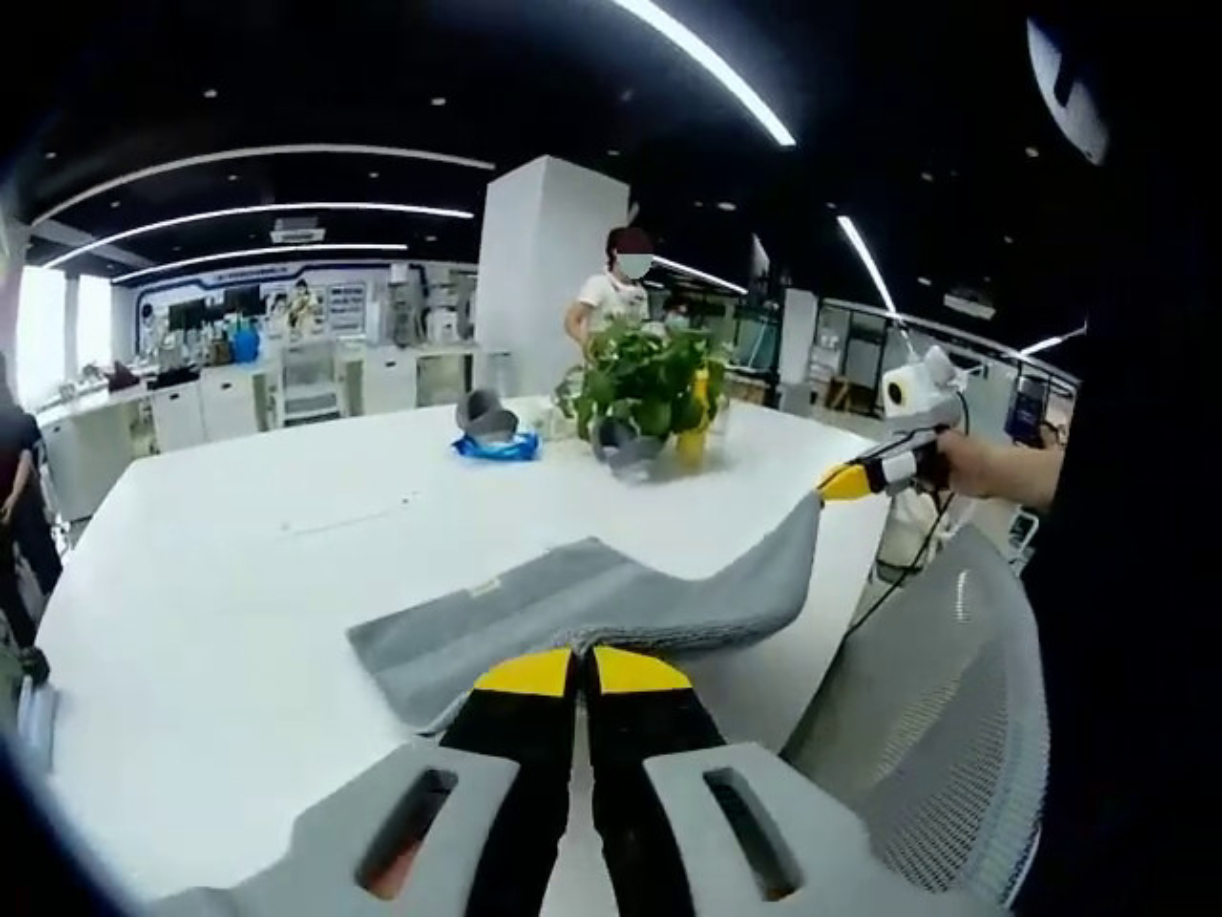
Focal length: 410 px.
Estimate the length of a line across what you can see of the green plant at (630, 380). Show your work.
Physical size ≈ 35.7 cm
Endpoints: (566, 380), (722, 380)
Apparent size = 722 - 566 = 156 px
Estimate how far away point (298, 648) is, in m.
0.277
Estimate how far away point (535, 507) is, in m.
0.627
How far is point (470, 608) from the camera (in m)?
0.374
